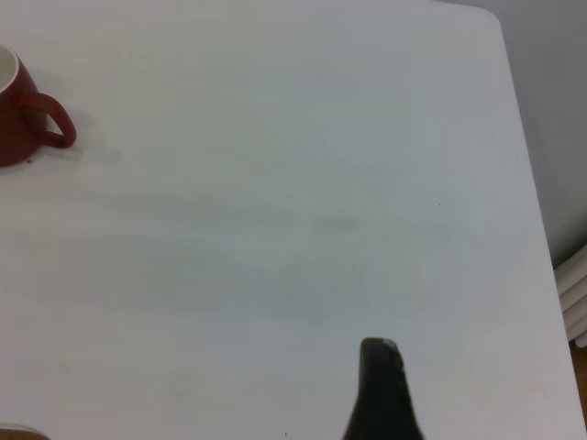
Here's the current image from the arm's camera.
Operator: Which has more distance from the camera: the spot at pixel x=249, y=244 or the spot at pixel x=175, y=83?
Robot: The spot at pixel x=175, y=83
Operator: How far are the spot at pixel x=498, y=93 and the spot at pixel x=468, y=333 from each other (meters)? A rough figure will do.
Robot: ~0.31 metres
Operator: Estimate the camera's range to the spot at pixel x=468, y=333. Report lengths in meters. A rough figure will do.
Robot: ~0.50 metres
